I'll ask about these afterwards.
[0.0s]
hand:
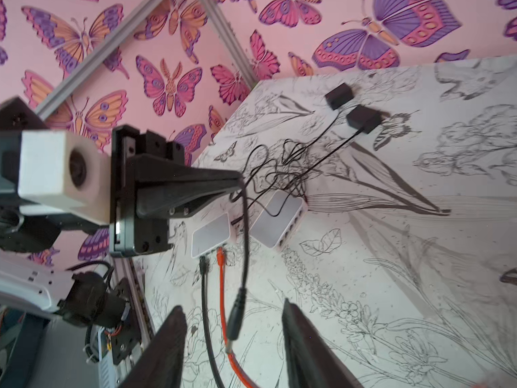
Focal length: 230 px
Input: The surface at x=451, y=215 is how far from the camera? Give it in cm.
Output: 31.1 centimeters
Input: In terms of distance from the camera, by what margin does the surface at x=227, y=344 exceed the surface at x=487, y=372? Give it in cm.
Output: 12.1 centimeters
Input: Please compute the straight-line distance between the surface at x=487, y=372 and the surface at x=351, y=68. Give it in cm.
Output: 56.9 centimeters
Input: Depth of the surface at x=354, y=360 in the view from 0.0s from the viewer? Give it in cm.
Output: 27.7 centimeters
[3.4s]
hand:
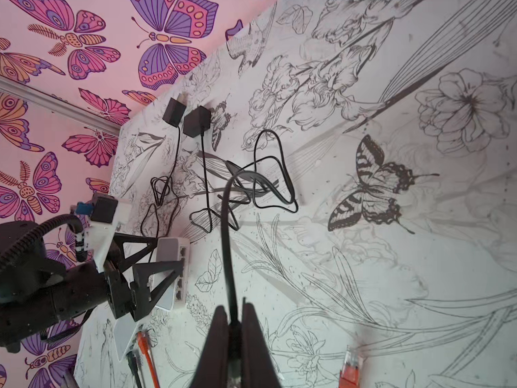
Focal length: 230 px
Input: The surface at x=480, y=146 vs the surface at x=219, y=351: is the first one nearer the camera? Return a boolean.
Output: false
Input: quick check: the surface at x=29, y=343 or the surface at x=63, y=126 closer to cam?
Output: the surface at x=29, y=343
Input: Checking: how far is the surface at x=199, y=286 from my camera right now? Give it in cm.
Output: 33.2 centimeters
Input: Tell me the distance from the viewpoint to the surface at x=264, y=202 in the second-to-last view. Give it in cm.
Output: 48.5 centimeters
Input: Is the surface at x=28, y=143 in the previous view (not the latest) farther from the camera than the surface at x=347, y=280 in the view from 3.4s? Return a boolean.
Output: false
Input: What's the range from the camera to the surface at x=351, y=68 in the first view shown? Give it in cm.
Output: 59.2 centimeters
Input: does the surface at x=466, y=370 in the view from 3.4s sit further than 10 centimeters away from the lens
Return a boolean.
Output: true
